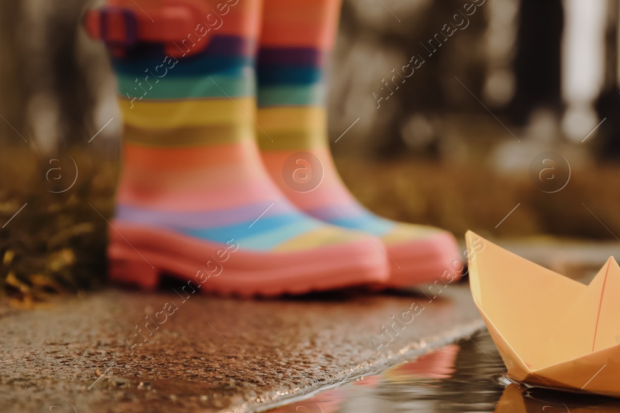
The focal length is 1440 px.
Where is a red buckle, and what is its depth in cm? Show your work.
Pixel: (148, 23)
Endpoints: (85, 29), (206, 17)
Apparent size = √((206 − 85)² + (29 − 17)²) = 122 px
Real size ≈ 9.4 cm
Distance = focal length × real size / apparent size = 1440 × 9.4 / 122 = 111.0 cm
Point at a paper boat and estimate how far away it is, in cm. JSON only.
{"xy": [609, 330], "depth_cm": 77.3}
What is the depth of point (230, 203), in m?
1.156
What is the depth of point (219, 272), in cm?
110.3
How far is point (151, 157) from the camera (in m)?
1.184
